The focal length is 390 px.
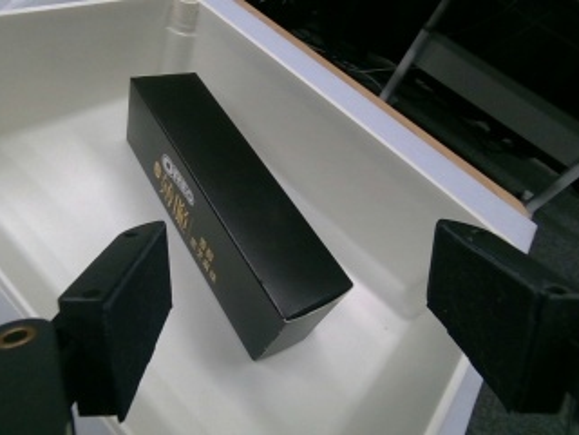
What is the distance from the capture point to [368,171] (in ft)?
0.898

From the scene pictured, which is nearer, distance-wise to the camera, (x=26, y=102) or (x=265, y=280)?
(x=265, y=280)

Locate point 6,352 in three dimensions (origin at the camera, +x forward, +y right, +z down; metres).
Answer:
(0.056, -0.042, 0.020)

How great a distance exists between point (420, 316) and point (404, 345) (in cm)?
2.8

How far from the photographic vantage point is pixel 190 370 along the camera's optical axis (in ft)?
0.682

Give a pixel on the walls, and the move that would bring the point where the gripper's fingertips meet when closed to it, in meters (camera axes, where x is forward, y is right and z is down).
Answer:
(335, 154), offset (0.170, 0.031, -0.051)

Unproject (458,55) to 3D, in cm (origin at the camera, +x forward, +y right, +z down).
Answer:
(168.0, 70.4, -67.7)

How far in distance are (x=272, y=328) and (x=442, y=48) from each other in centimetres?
180.8

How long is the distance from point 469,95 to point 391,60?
0.527m

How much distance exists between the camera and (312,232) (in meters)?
0.220

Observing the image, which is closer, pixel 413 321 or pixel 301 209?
pixel 413 321

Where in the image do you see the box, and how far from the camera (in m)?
[236, 212], 0.210 m

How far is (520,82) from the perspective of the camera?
1672mm

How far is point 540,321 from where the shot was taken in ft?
0.224

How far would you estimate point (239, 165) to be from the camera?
23.3 centimetres

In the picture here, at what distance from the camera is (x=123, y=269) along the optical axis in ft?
0.238

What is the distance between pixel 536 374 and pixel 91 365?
3.05 inches

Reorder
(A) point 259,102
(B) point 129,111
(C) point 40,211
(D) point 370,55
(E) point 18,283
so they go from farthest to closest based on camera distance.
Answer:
(D) point 370,55 > (A) point 259,102 > (B) point 129,111 > (C) point 40,211 > (E) point 18,283

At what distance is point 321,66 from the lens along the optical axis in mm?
472
